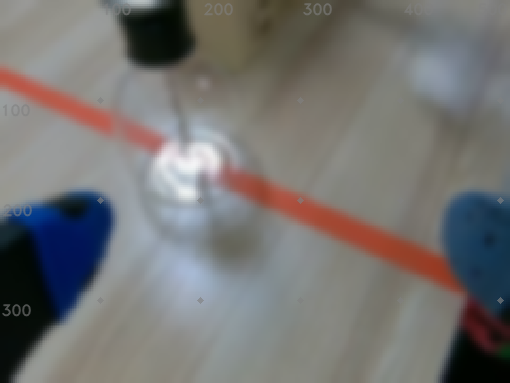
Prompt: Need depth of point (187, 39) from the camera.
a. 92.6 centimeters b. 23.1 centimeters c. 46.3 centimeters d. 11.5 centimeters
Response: b.

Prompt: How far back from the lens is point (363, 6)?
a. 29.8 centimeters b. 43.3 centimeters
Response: b.

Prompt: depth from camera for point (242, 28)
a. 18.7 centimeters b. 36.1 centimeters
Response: b.

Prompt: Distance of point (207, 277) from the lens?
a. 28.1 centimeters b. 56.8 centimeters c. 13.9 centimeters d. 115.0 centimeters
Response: a.

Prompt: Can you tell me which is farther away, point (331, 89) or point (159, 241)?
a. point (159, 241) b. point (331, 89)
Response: b.

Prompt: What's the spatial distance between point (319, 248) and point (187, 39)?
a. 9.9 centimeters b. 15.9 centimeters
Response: b.

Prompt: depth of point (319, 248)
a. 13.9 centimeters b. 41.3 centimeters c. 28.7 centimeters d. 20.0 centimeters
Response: c.

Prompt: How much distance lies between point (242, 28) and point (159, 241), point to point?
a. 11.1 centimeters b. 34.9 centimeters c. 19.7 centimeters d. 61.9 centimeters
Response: c.

